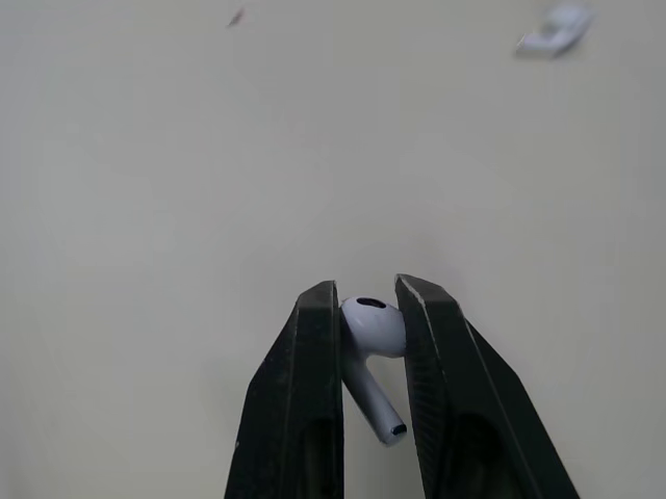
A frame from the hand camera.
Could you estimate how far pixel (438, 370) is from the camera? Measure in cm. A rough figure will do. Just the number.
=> 7
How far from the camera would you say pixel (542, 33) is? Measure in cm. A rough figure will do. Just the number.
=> 18
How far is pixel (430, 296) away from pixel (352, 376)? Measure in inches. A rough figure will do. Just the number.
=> 1
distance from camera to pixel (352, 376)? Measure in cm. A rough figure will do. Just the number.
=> 8
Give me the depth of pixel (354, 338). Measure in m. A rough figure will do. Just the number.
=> 0.08
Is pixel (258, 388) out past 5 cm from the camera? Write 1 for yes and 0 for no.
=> 1
